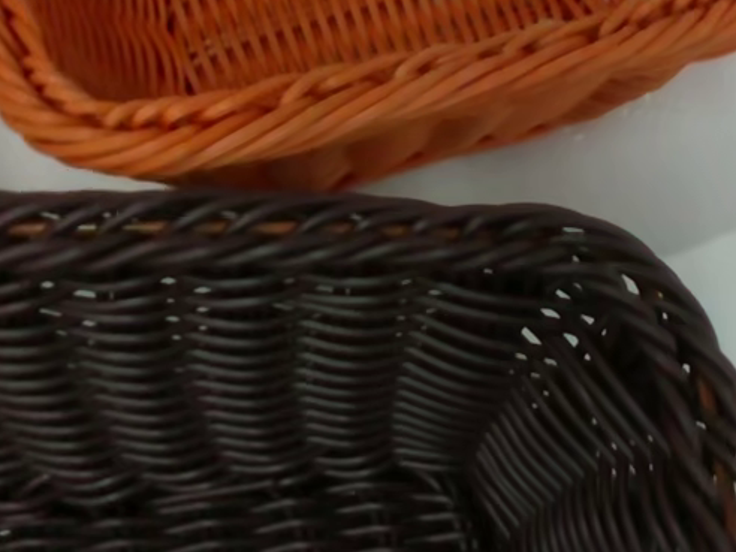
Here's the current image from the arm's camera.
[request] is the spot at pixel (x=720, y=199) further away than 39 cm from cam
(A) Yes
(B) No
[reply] (B) No
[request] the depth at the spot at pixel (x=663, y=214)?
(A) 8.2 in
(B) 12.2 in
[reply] (B) 12.2 in
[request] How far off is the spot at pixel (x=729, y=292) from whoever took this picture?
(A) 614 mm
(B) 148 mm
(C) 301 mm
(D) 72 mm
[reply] (C) 301 mm
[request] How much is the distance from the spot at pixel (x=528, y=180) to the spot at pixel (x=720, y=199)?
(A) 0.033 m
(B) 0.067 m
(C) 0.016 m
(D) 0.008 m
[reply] (B) 0.067 m
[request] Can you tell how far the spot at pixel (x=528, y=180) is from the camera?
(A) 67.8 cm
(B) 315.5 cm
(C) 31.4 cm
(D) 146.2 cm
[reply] (C) 31.4 cm
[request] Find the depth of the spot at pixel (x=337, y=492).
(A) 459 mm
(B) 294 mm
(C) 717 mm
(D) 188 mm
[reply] (B) 294 mm
